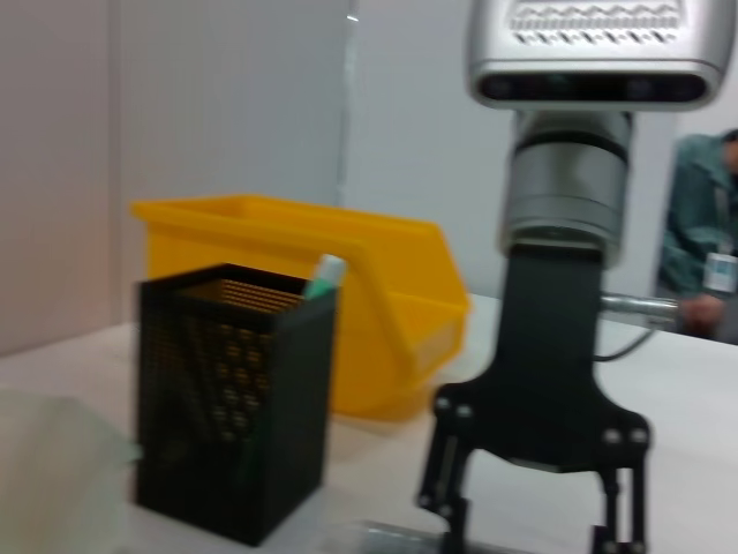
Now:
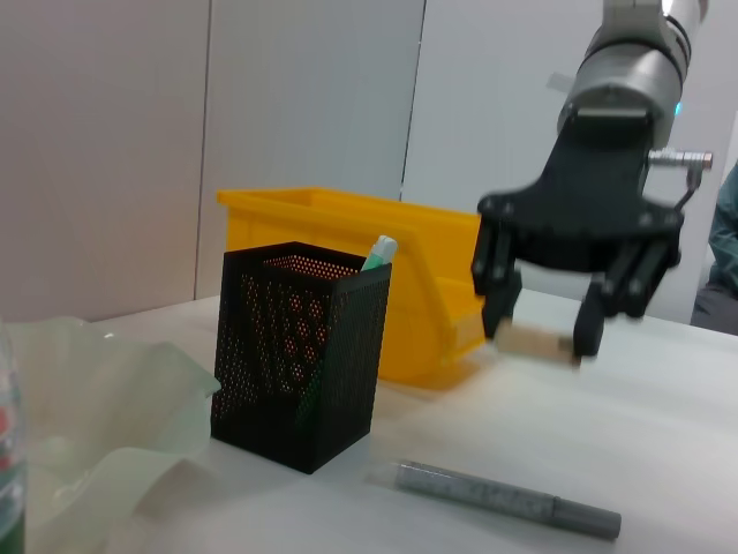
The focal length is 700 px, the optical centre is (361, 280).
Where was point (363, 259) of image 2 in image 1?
[307, 281]
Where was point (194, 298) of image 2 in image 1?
[114, 323]
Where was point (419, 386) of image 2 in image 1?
[375, 417]
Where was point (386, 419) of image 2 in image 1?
[342, 463]
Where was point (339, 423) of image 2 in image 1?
[288, 480]
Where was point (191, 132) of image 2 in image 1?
[104, 136]
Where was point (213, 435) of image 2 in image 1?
[135, 502]
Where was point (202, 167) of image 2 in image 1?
[118, 176]
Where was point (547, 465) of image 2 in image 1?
[527, 509]
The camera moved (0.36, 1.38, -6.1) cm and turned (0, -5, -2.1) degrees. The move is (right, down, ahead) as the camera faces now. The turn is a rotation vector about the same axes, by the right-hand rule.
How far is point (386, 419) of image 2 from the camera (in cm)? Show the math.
In image 1: (342, 463)
Lens distortion: small
With the camera's turn undone = (342, 463) rotated by (0, 5, 2.1) degrees = (396, 463)
Disparity in y = 463 - 419 = 44 px
Pixels from centre = 463 - 280 = 183 px
Depth = (focal length · move down - pixels from centre · move ahead) / disparity = (700 · 1.38 - 183 · (-6.1)) / 44 = (966 - (-1116.3)) / 44 = 2082.3 / 44 = 47.3 cm
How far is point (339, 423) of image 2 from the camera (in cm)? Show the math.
In image 1: (288, 480)
Lens distortion: small
With the camera's turn undone = (288, 480) rotated by (0, 5, 2.1) degrees = (342, 477)
Disparity in y = 477 - 423 = 54 px
Pixels from centre = 477 - 280 = 197 px
Depth = (focal length · move down - pixels from centre · move ahead) / disparity = (700 · 1.38 - 197 · (-6.1)) / 54 = (966 - (-1201.7)) / 54 = 2167.7 / 54 = 40.1 cm
